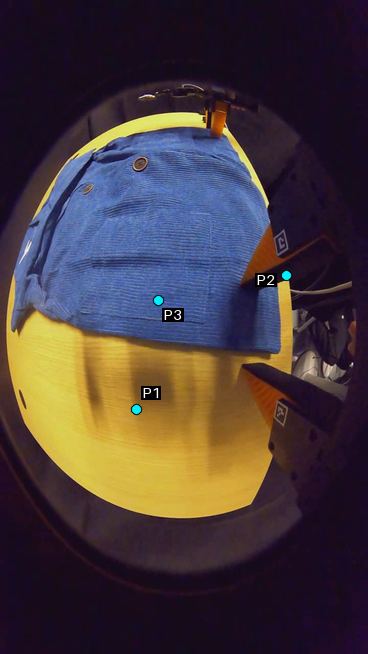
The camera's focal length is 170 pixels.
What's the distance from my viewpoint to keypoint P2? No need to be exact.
94 mm

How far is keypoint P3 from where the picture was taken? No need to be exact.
140 mm

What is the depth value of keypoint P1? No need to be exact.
143 mm

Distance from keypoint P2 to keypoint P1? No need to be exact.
190 mm

